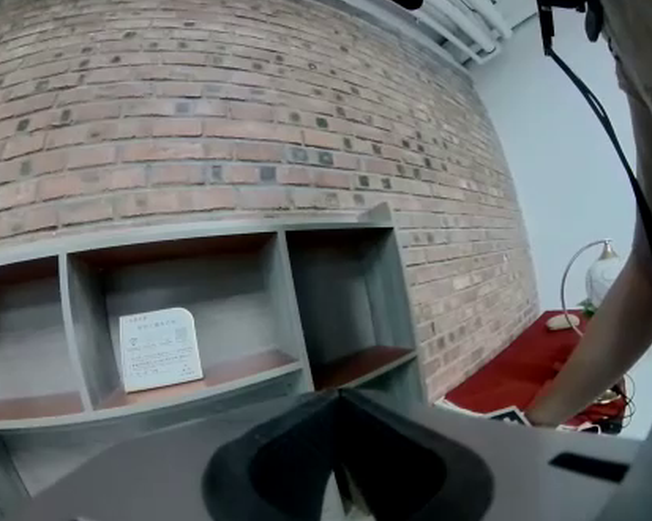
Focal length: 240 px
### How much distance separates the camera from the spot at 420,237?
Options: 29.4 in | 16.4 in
29.4 in

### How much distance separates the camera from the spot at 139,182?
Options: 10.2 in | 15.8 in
15.8 in

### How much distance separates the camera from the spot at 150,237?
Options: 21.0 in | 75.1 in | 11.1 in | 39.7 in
11.1 in

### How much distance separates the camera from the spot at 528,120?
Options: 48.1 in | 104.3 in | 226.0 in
48.1 in

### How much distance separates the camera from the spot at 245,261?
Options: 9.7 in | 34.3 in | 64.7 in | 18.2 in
18.2 in

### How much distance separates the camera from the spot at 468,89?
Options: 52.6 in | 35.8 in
52.6 in

